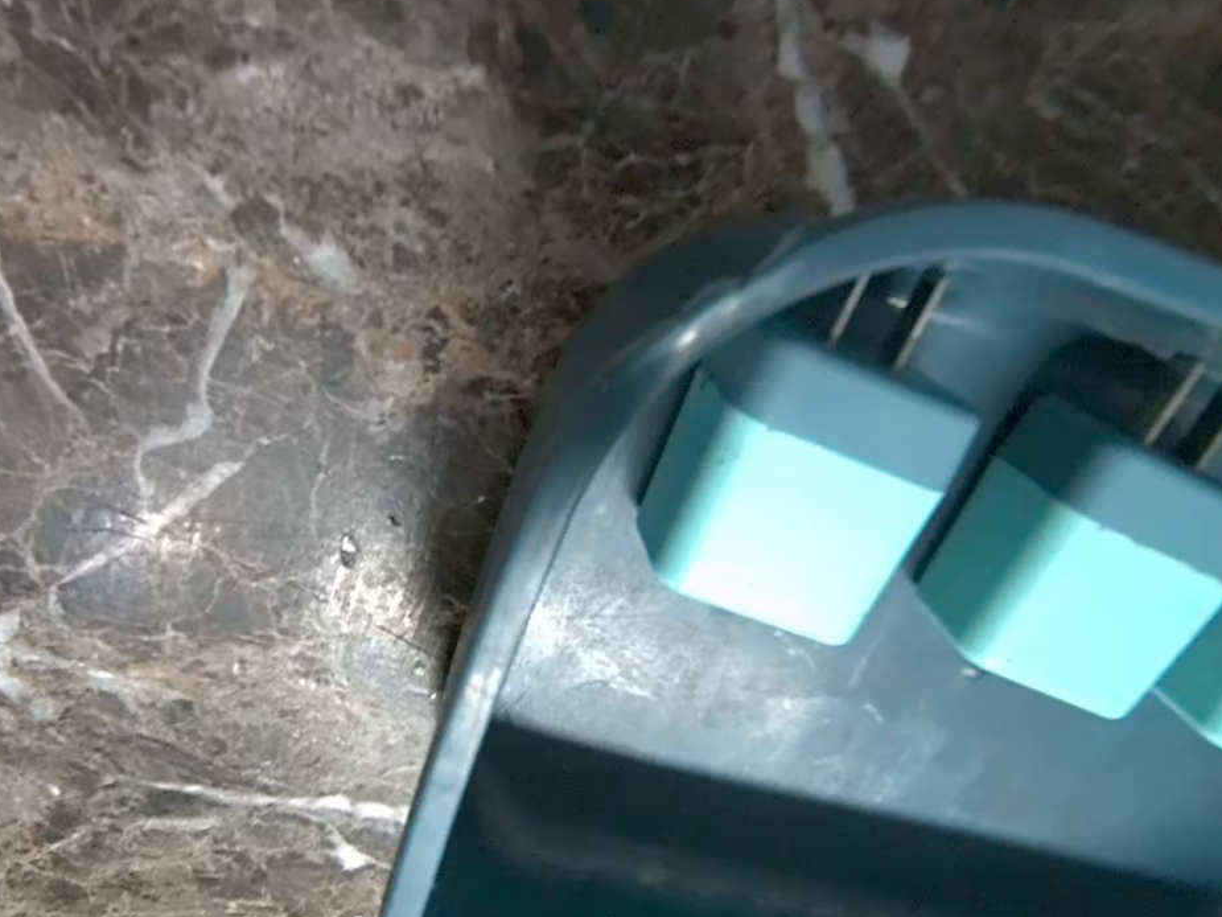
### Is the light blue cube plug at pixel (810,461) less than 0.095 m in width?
yep

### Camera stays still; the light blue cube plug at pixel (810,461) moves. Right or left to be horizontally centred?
left

